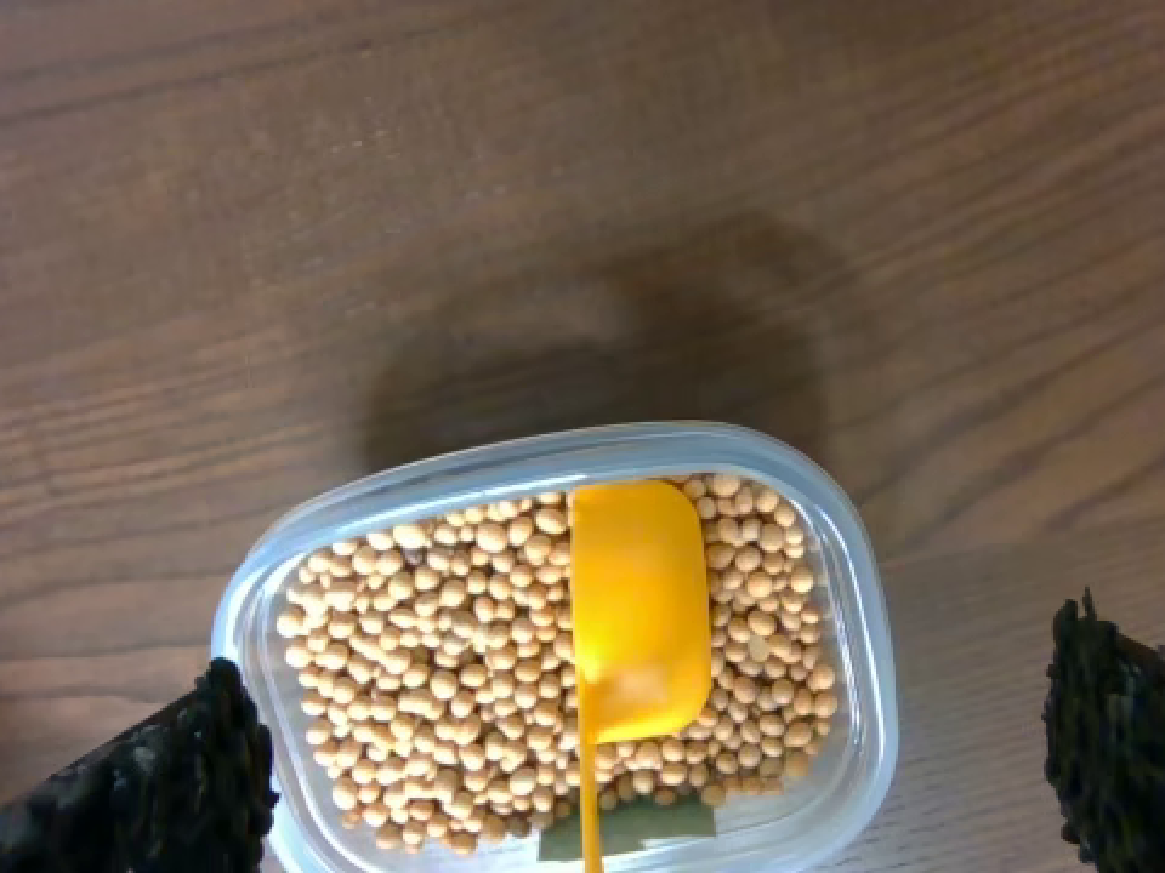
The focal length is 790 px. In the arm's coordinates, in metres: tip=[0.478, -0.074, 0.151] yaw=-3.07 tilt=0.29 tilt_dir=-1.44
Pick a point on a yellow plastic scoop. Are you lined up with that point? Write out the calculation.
Yellow plastic scoop: at (637, 580)
Going straight down, the gripper lands at: (635, 526)
Offset right in the picture ≈ 0.001 m
Offset up in the picture ≈ -0.011 m
Picture right, in the arm's axes = (cos(yaw), sin(yaw)) = (cos(-3.07), sin(-3.07)) = (-0.997, -0.072)
Picture up, in the arm's axes = (-sin(yaw), cos(yaw)) = (0.072, -0.997)
Move = offset right × picture right + offset up × picture up = 0.001 × (-0.997, -0.072) + (-0.011) × (0.072, -0.997) = (-0.002, 0.011) m
Goal = tip + move = (0.478, -0.074) + (-0.002, 0.011) = (0.476, -0.063) m
Distance to move = √((-0.002)² + 0.011²) = 0.011 m
Lined up (within 0.02 m)? 0.011 < 0.02, so yes
